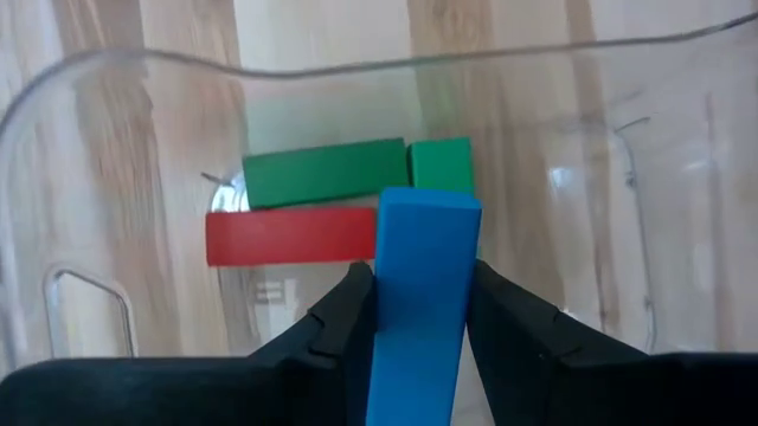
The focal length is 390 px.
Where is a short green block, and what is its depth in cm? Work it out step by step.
Location: (441, 165)
Opposite edges: (412, 170), (472, 165)
Apparent size = √((472 − 412)² + (170 − 165)²) = 60 px
Actual size ≈ 2.9 cm
Depth = focal length × actual size ÷ apparent size = 390 × 2.9 ÷ 60 = 18.9 cm
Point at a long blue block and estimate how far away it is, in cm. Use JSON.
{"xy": [423, 284], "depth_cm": 9.4}
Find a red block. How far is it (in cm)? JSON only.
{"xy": [290, 237], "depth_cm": 17.3}
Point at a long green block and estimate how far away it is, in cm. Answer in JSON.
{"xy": [322, 174], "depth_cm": 18.0}
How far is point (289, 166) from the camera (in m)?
0.178
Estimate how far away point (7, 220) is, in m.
0.173
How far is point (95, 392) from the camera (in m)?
0.036
